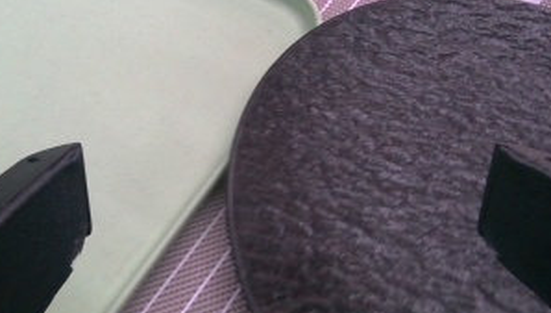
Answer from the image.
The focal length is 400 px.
What's the depth to pixel column 511, row 293? Tell me briefly.
=> Measured from the camera, pixel column 511, row 293 is 0.159 m away.
For this image, determine the depth of pixel column 156, row 113. Tell me briefly.
=> The estimated depth of pixel column 156, row 113 from the camera is 0.199 m.
Pixel column 361, row 219 closer than pixel column 213, row 60? Write 1 for yes and 0 for no.
=> 1
